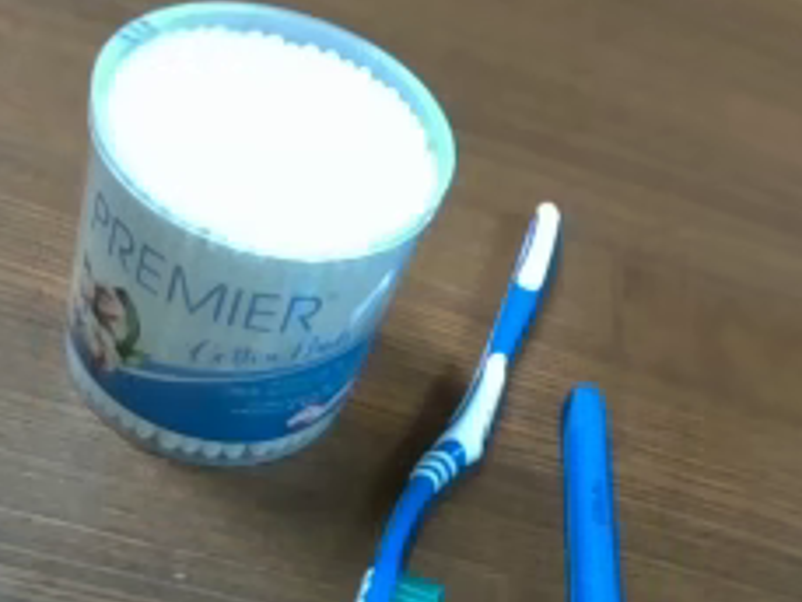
Q1. Reading the photo left to right like a line of English text, do you come to the container at pixel (x=218, y=327) before or after the photo's centre?
A1. before

Q2. Is a left pan the correct fix for the container at pixel (x=218, y=327) being off-centre?
A2. yes

